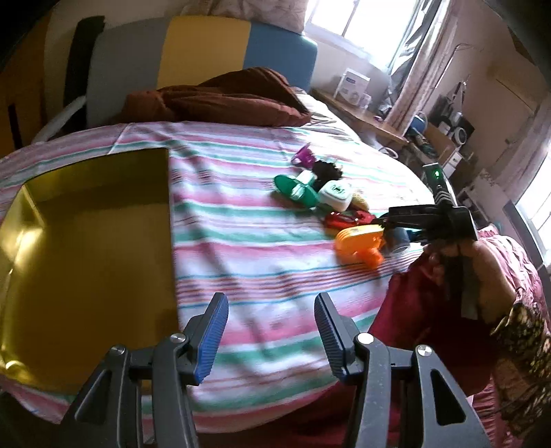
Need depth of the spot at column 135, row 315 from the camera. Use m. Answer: 0.165 metres
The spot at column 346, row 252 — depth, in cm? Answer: 28.4 centimetres
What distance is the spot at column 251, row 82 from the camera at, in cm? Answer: 52.7 centimetres
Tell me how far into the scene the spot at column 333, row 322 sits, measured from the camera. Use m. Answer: 0.088 metres
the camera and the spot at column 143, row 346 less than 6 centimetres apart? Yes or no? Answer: No
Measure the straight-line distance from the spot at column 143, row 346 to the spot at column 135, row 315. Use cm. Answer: 3.2 centimetres
